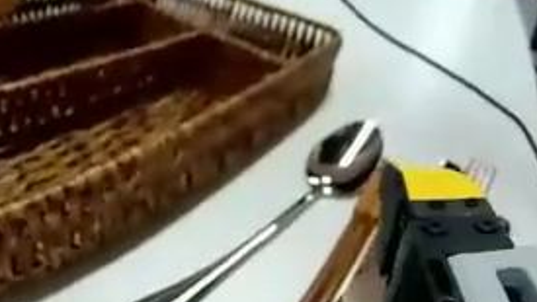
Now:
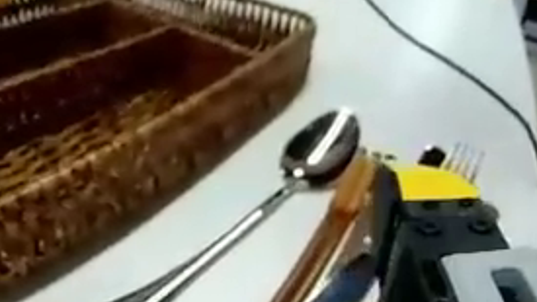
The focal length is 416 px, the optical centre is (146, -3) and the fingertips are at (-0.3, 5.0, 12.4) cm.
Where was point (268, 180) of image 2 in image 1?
[296, 184]
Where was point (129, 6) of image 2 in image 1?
[159, 9]
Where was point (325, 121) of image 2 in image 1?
[351, 130]
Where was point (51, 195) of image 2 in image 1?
[96, 188]
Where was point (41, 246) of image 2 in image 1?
[77, 239]
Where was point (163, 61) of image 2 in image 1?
[194, 64]
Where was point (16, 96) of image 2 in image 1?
[53, 90]
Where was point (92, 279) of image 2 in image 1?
[127, 273]
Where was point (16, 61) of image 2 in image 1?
[48, 55]
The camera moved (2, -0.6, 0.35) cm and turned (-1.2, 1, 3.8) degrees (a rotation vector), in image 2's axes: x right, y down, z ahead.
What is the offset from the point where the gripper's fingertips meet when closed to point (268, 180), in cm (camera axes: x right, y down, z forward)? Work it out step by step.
Match in image 1: (296, 184)
Lens distortion: too large to triangulate
Depth by eye ≈ 21.6 cm
Right of the camera ≈ 7.0 cm
Down from the camera ≈ 10.6 cm
Offset = (right, down, depth) − fingertips = (7.0, 10.6, 21.6) − (-0.3, 5.0, 12.4) = (7.3, 5.6, 9.2) cm
Between the fingers? no
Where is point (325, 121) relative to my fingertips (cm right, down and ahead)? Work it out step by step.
Match in image 1: (351, 130)
Lens distortion: too large to triangulate
Depth by eye ≈ 23.6 cm
Right of the camera ≈ 11.2 cm
Down from the camera ≈ 7.8 cm
Offset = (right, down, depth) − fingertips = (11.2, 7.8, 23.6) − (-0.3, 5.0, 12.4) = (11.5, 2.8, 11.2) cm
Between the fingers? no
